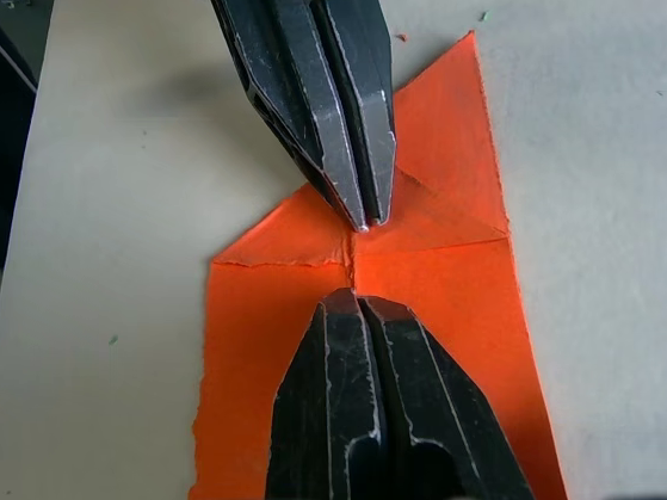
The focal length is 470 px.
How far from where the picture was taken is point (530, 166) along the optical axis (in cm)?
11.9

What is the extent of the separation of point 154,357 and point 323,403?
0.068 m

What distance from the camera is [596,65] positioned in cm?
13.1

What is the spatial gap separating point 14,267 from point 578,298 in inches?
5.81

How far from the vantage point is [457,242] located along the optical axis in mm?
112

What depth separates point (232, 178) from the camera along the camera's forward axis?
132 mm

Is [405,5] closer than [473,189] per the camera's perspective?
No

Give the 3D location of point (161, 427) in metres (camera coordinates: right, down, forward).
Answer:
(-0.040, 0.042, 0.108)

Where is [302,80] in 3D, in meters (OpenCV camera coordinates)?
(-0.006, -0.035, 0.095)

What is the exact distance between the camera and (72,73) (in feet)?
0.521

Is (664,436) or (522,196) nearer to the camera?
(664,436)

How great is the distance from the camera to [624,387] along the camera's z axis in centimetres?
9.5

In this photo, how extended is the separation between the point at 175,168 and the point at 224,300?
0.046m

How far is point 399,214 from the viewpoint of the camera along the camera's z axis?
0.117m

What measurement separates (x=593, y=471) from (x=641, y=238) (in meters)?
0.054

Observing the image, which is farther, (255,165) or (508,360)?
(255,165)

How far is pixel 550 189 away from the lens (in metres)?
0.116

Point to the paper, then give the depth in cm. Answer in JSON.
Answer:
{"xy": [448, 290], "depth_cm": 10.7}
